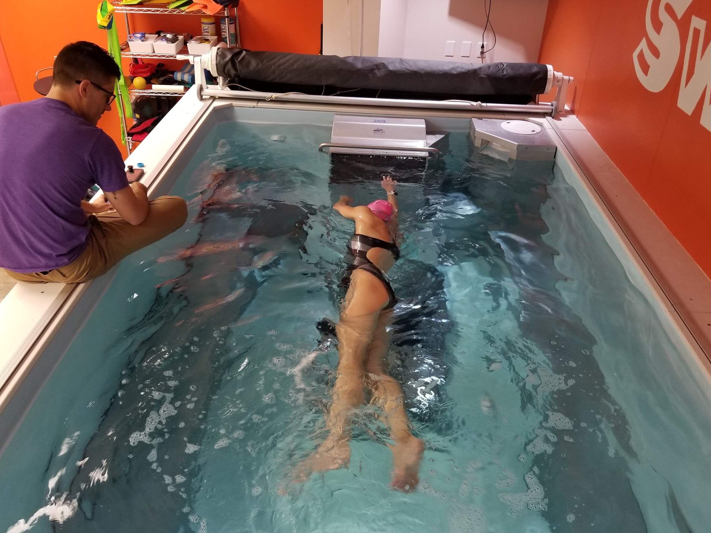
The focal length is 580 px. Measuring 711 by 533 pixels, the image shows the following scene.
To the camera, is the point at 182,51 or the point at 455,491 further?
the point at 182,51

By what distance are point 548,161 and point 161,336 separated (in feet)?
7.16

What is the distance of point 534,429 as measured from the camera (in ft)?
5.67

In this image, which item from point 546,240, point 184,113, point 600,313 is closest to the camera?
point 600,313

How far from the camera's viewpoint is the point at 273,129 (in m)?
3.36

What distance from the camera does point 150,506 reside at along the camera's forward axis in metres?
1.49

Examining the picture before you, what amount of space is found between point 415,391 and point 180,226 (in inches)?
43.8

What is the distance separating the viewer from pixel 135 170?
2.46m

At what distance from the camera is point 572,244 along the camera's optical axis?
2532 millimetres

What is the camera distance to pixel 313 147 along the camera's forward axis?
3262 millimetres

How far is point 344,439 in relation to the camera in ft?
5.29

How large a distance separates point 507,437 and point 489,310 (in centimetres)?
61

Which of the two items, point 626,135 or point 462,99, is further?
point 462,99

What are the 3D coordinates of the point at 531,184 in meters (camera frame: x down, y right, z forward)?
(-0.43, 0.91, 3.03)

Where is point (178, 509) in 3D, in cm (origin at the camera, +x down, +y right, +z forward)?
(62, -45, 149)

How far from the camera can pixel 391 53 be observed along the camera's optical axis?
4527 mm

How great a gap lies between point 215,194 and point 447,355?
144cm

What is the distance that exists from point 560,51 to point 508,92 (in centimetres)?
94

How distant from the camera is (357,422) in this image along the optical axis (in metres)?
1.65

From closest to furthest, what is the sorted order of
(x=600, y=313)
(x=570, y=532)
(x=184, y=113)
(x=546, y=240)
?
(x=570, y=532)
(x=600, y=313)
(x=546, y=240)
(x=184, y=113)

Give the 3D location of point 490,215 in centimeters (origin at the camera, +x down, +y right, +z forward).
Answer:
(-24, 65, 279)

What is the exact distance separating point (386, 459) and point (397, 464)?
3 cm

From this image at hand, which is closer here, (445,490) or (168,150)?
(445,490)
